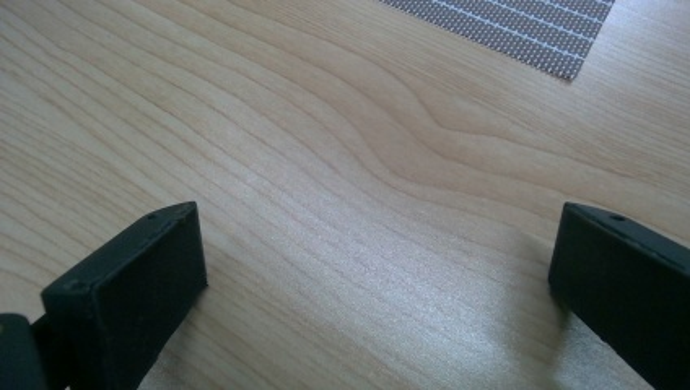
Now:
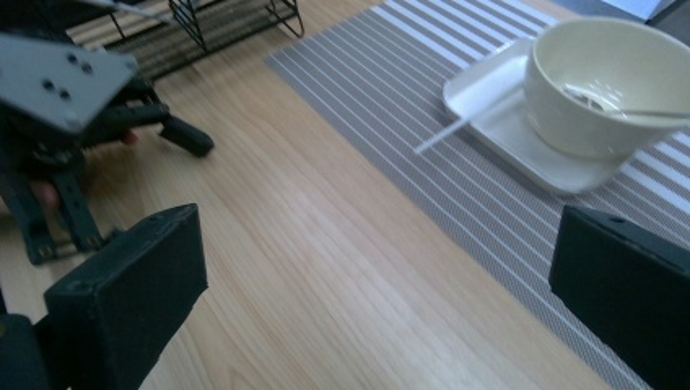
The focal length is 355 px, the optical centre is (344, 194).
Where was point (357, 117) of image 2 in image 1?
out of view
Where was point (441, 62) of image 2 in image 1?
out of view
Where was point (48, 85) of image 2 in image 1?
out of view
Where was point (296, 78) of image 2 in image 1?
out of view
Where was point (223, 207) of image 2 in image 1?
out of view
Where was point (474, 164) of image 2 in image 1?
out of view
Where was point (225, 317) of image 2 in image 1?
out of view
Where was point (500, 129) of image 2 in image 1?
out of view
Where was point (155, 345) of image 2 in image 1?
on the gripper
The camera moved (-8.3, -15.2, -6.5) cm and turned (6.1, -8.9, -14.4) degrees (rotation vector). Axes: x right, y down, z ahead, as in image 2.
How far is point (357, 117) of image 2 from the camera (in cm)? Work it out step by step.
In image 1: out of view, so can't triangulate
Depth by eye ≈ 32.2 cm
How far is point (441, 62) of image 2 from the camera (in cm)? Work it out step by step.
In image 1: out of view, so can't triangulate
Depth by eye ≈ 36.4 cm
